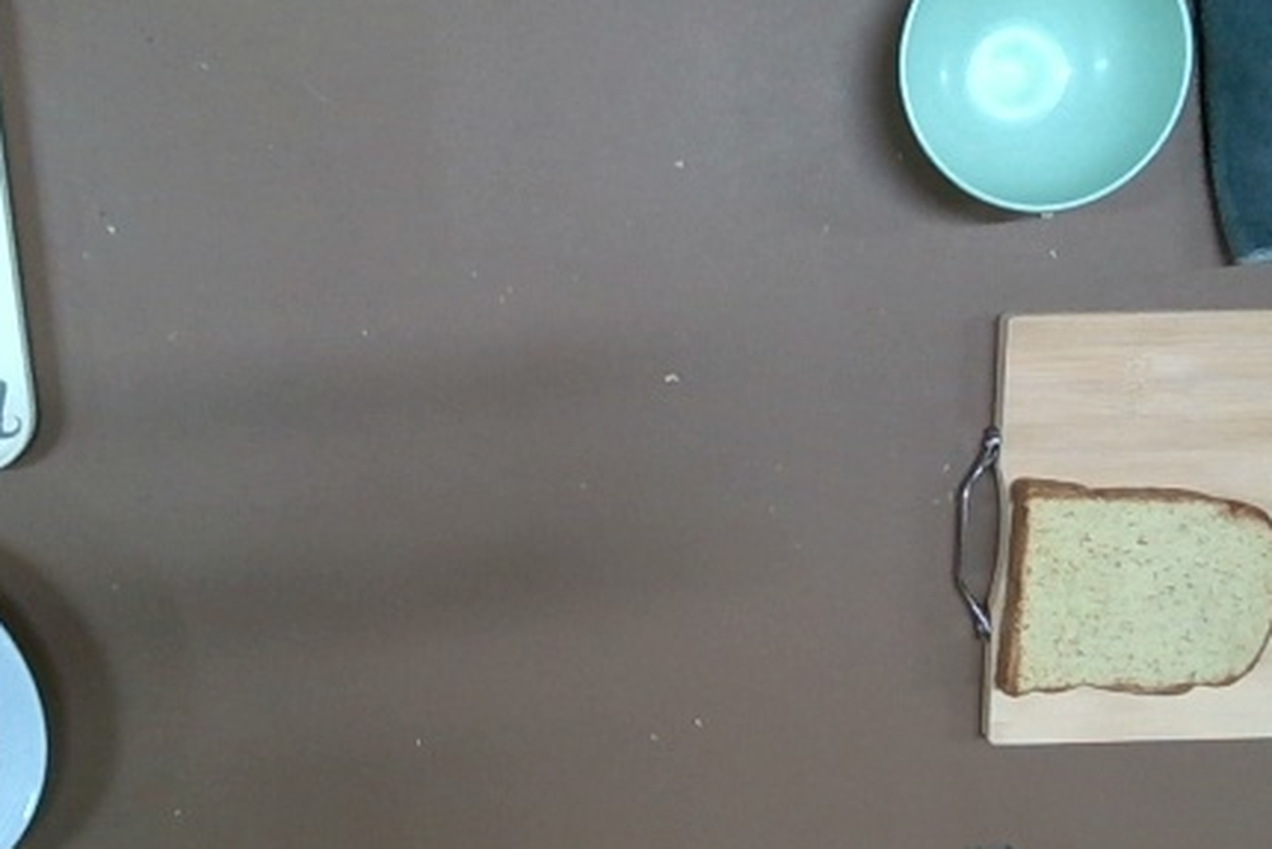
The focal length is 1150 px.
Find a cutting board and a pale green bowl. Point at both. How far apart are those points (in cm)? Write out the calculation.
Cutting board: pixel (1214, 403), depth ≈ 59.5 cm
Pale green bowl: pixel (1048, 22), depth ≈ 54.4 cm
Gap across the image ≈ 20.7 cm
Depth gap = 59.5 - 54.4 = 5.1 cm
Straight-line distance = √(gap across the image² + depth gap²) = √(20.7² + 5.1²) = 21.3 cm
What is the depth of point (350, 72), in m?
0.562
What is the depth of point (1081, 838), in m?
0.659
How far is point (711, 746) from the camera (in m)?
0.644
